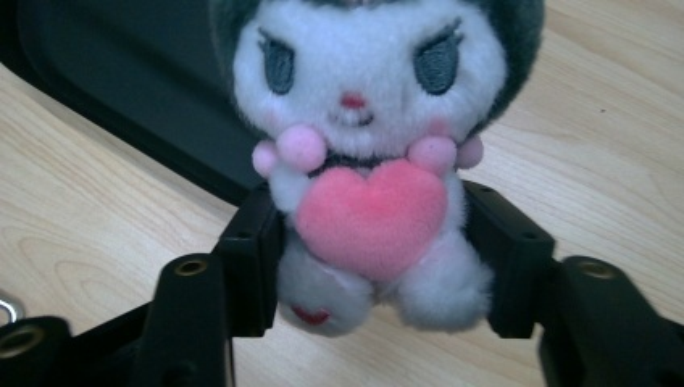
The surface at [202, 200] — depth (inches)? 8.5 in
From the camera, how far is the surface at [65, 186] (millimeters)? 225 mm
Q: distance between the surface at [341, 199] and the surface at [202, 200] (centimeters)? 17.3 cm
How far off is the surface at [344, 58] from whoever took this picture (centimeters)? 6.1 cm
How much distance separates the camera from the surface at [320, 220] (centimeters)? 6.8 cm
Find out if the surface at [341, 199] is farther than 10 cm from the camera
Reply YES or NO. NO
